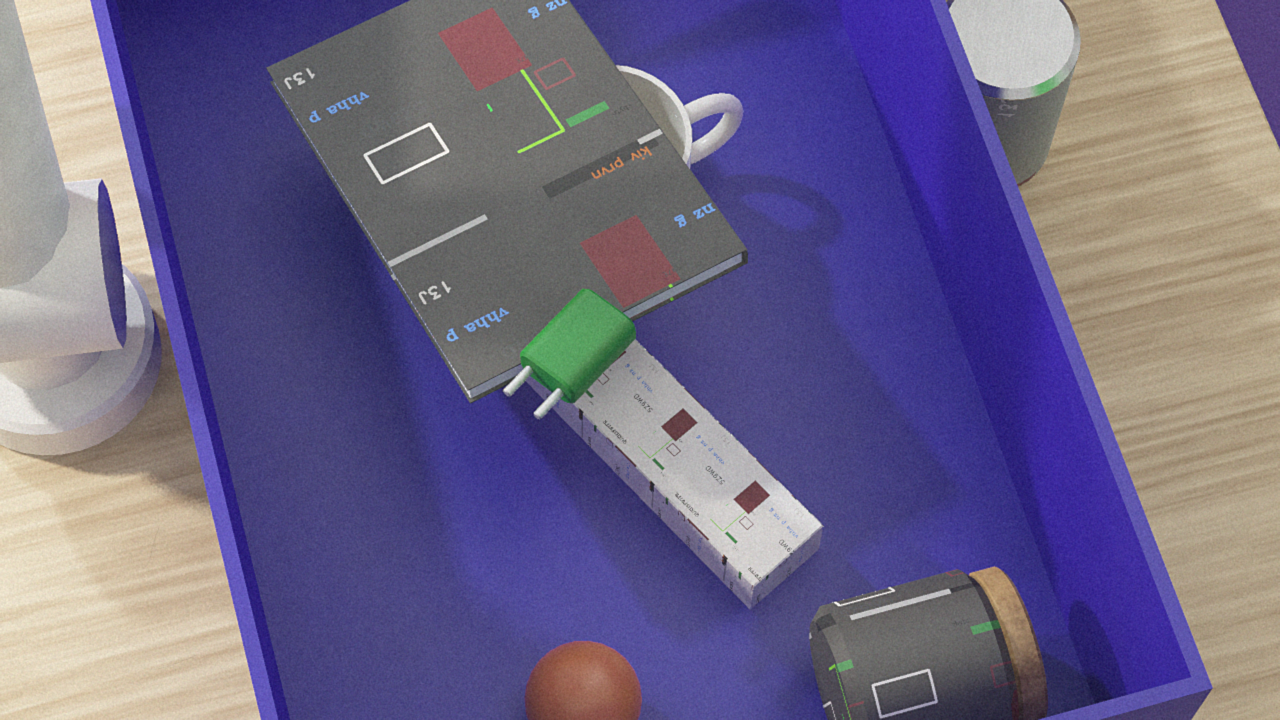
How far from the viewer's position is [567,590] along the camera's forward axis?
1.370 m

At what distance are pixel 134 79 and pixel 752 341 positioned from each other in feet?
1.198

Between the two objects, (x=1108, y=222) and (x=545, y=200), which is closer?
(x=545, y=200)

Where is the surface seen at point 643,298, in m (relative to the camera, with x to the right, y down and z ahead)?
(0.002, -0.030, 1.317)

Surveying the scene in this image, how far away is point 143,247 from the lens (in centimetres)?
145.1

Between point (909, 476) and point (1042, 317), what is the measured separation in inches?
6.31

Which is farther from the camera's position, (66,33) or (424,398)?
(66,33)

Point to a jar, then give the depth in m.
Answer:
(930, 652), 1.269 m

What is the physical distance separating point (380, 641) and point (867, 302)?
0.314 m

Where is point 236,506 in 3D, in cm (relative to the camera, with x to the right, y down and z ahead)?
(-20.0, 7.3, 134.9)

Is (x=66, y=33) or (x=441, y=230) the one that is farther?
(x=66, y=33)

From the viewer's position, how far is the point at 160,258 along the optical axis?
125.9 cm

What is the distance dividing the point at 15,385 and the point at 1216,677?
62.3 cm

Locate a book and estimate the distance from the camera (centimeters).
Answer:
(502,173), 136.0 centimeters

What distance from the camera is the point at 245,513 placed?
1385 millimetres

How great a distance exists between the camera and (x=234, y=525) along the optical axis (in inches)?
49.03

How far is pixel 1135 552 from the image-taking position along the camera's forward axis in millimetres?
1217

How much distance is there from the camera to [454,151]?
1369 millimetres

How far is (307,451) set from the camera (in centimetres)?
140.0
